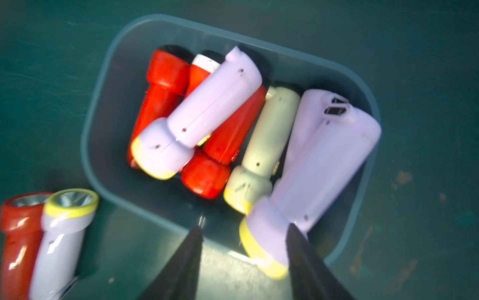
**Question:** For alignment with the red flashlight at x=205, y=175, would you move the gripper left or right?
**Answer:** Left

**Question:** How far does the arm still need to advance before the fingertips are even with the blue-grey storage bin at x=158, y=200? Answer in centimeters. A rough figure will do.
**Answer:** About 6 cm

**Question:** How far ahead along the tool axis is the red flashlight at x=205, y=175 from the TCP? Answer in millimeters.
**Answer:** About 73 mm

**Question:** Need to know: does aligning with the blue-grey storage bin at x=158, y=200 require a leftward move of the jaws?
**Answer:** Yes

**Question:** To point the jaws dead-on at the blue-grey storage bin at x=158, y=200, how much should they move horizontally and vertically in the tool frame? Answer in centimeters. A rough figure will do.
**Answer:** 8 cm to the left, 3 cm down

